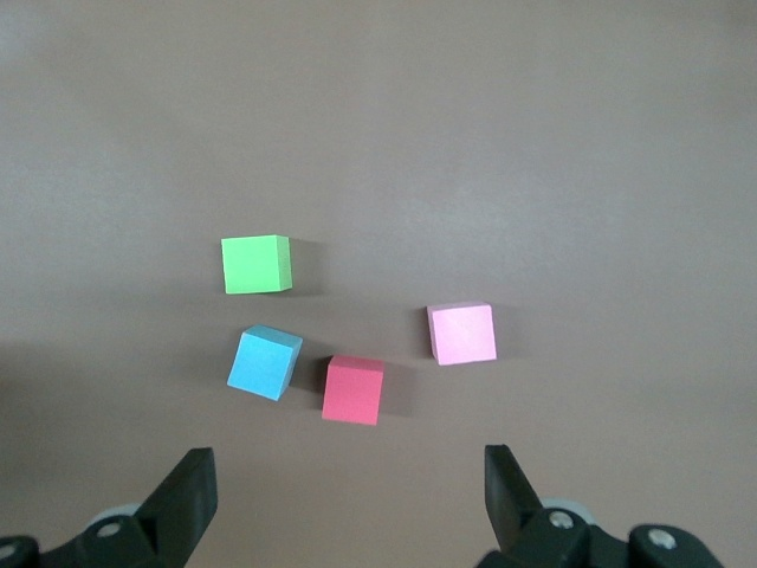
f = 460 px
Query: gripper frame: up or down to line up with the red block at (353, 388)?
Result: Down
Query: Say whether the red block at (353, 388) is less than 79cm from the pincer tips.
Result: Yep
